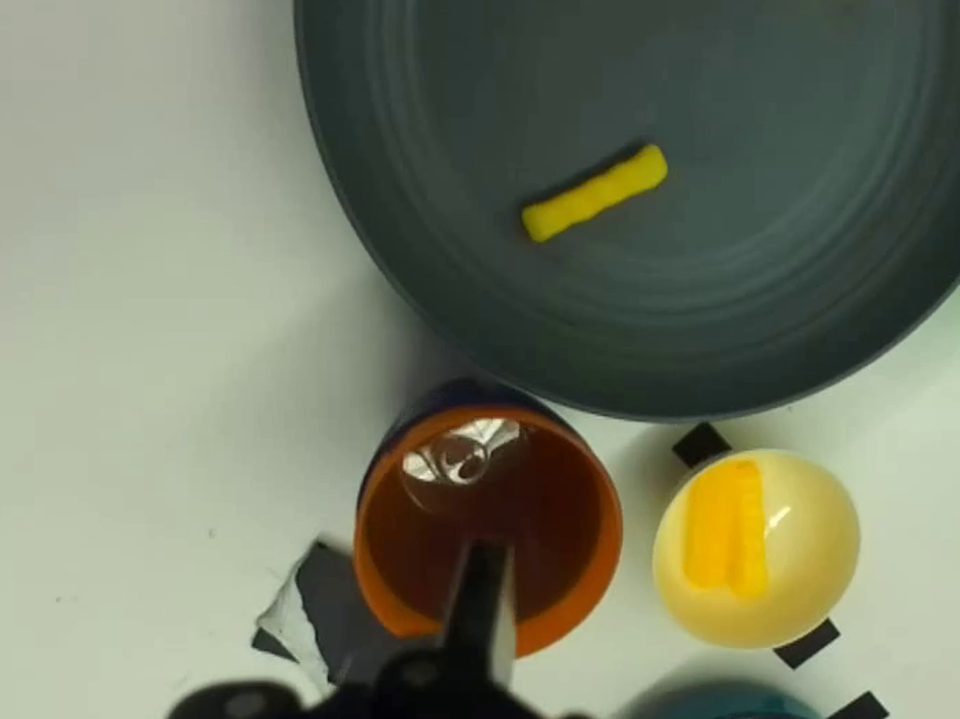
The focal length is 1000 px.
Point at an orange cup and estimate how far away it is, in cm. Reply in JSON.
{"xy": [486, 472], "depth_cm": 34.7}
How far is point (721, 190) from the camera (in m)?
0.36
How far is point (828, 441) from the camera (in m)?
0.41
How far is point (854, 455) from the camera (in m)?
0.42
